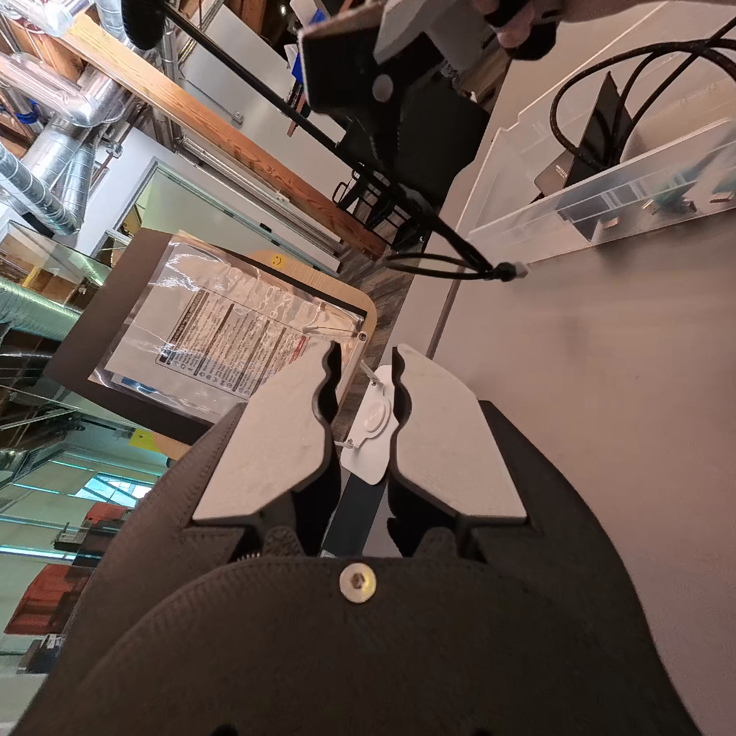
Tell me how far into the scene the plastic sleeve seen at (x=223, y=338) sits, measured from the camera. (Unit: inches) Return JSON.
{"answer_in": 17.9}
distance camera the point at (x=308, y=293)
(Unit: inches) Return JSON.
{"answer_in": 19.3}
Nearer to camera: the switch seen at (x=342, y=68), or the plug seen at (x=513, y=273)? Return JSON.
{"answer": "switch"}
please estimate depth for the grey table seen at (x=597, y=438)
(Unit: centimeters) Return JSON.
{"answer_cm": 28.5}
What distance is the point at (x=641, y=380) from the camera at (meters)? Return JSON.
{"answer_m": 0.276}
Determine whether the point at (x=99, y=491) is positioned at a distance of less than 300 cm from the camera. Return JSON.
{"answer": false}
